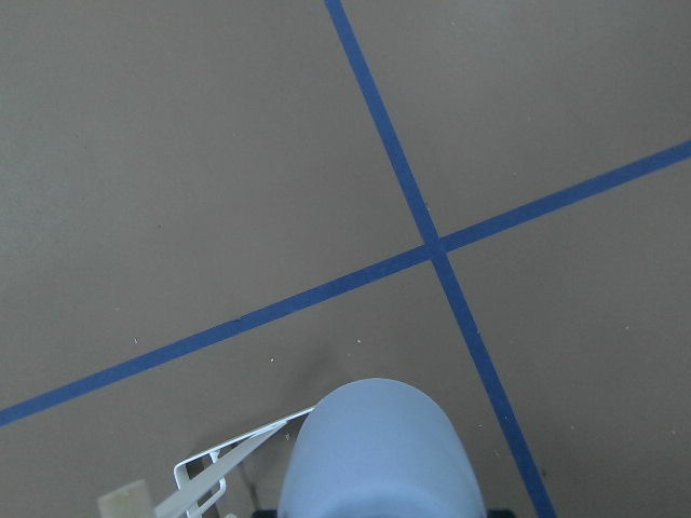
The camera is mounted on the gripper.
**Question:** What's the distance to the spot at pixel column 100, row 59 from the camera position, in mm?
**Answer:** 343 mm

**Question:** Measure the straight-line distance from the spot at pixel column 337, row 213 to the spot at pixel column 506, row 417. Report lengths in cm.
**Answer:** 16 cm

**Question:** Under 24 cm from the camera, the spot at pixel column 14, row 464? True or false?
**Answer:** False

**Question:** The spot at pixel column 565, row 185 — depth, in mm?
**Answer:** 298 mm

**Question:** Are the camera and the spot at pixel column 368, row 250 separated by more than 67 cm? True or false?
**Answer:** False

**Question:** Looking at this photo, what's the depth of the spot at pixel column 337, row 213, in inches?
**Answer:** 12 in

